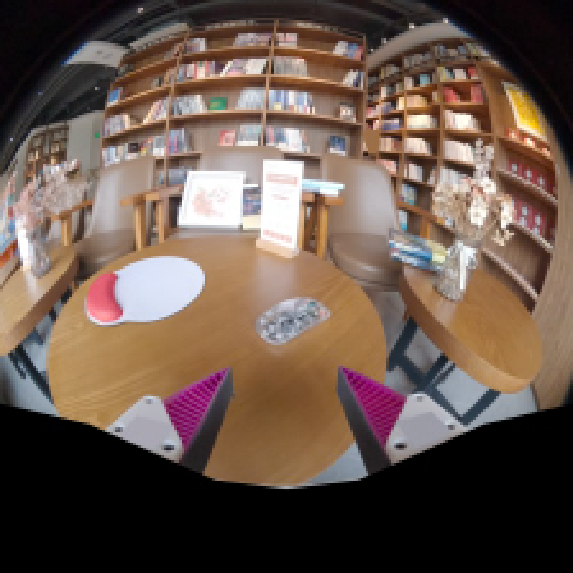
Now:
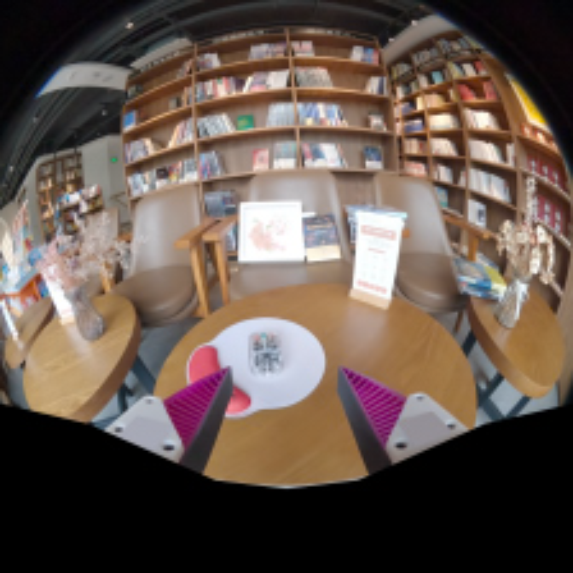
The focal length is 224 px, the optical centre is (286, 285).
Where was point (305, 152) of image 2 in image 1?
[269, 135]
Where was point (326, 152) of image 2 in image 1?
[289, 137]
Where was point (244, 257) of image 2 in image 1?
[184, 221]
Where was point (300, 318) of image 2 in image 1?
[198, 258]
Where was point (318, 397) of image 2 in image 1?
[180, 319]
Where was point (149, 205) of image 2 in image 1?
[111, 173]
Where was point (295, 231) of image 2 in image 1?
[235, 200]
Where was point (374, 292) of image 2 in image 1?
[279, 242]
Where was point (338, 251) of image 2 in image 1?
hidden
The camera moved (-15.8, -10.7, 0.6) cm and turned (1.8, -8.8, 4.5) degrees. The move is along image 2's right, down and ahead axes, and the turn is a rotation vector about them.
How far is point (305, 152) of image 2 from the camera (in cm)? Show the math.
In image 1: (269, 135)
Lens distortion: too large to triangulate
Depth by eye ≈ 165.3 cm
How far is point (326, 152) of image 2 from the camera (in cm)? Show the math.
In image 1: (289, 137)
Lens distortion: too large to triangulate
Depth by eye ≈ 164.9 cm
